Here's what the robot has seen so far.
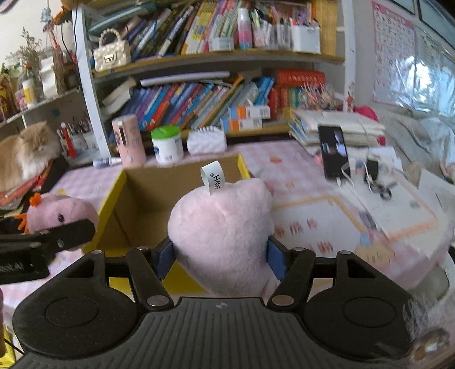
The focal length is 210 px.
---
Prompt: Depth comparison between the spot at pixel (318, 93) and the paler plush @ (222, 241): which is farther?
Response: It's the spot at pixel (318, 93).

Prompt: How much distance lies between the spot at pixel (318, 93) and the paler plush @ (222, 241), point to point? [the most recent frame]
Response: Estimated: 81.6 cm.

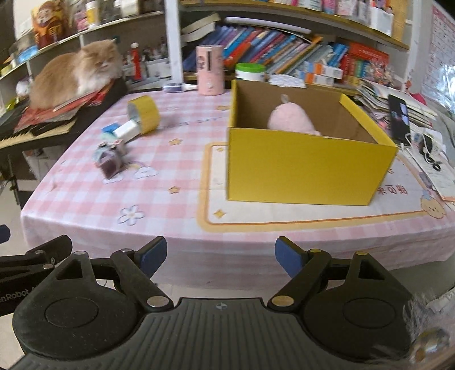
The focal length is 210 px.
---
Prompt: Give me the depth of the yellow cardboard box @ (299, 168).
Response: That's 26.0 cm.

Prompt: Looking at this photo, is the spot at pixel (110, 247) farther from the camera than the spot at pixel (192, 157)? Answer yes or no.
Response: no

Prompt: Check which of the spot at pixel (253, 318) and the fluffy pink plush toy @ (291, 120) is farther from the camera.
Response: The fluffy pink plush toy @ (291, 120) is farther.

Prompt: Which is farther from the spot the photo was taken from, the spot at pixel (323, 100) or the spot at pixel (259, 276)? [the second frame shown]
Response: The spot at pixel (323, 100).

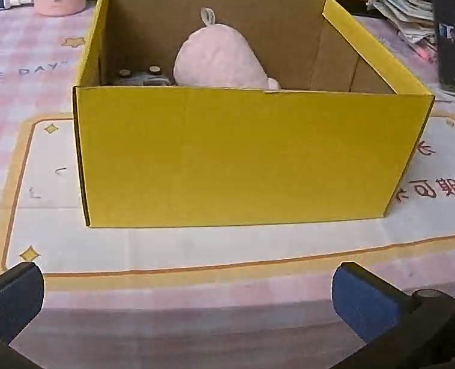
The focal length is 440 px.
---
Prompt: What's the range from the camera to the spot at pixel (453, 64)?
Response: About 55.9 cm from the camera.

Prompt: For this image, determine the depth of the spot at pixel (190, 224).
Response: Depth: 32.9 cm.

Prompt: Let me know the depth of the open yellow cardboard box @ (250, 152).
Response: I'd say 29.0 cm.

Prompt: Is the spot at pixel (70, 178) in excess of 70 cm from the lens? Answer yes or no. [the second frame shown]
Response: no

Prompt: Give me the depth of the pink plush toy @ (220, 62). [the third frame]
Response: I'd say 39.2 cm.

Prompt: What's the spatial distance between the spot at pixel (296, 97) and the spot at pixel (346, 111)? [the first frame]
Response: Straight line: 21.7 cm.

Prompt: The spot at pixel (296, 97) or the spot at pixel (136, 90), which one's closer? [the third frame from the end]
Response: The spot at pixel (136, 90) is closest.

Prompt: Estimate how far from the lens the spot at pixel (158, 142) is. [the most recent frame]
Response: Roughly 27.4 cm from the viewpoint.

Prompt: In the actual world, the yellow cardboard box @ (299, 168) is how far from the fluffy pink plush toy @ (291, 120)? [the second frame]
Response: ~14.3 cm

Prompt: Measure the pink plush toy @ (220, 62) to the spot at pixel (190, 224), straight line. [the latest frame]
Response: It's about 15.4 cm.

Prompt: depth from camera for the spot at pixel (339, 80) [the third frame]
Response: 43.2 cm.

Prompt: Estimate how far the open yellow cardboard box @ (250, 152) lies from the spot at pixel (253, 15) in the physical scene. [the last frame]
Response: Close to 21.4 cm.

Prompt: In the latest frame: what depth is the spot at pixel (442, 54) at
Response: The depth is 56.2 cm.

